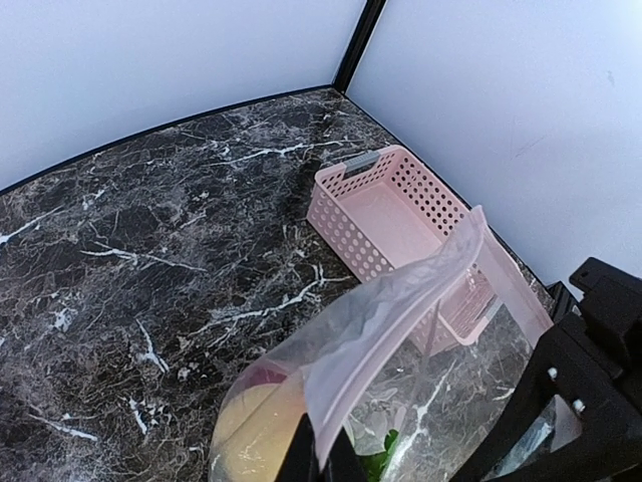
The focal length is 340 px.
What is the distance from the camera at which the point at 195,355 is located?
352 mm

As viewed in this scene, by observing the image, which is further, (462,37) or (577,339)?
(462,37)

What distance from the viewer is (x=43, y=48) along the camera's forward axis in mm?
306

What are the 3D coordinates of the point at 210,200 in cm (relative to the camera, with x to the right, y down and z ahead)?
(-14.8, -6.1, 48.0)

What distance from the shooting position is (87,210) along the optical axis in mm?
406

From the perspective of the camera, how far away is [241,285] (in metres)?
0.420

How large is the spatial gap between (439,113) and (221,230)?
1.804ft

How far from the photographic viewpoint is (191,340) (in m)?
0.360

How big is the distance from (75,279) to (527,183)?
805 mm

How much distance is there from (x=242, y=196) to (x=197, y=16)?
306 millimetres

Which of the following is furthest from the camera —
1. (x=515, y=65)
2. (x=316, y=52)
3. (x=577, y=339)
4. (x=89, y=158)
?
(x=316, y=52)

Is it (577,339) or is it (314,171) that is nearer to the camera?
(577,339)

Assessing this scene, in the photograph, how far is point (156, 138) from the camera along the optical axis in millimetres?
521

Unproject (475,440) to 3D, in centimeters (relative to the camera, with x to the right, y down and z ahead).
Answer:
(22.1, 26.8, 37.8)

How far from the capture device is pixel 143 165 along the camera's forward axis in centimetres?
48.0

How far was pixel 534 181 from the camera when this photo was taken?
606 mm

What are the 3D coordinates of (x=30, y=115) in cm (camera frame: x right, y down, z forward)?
(-40.8, -18.3, 35.7)

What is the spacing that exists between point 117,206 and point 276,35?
0.437 meters

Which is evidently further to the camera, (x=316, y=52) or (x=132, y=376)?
(x=316, y=52)

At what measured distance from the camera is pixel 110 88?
1.429 feet

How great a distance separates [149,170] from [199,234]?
14.4 cm

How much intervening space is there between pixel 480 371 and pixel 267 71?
677 millimetres

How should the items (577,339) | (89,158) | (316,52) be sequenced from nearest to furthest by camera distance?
(577,339) → (89,158) → (316,52)
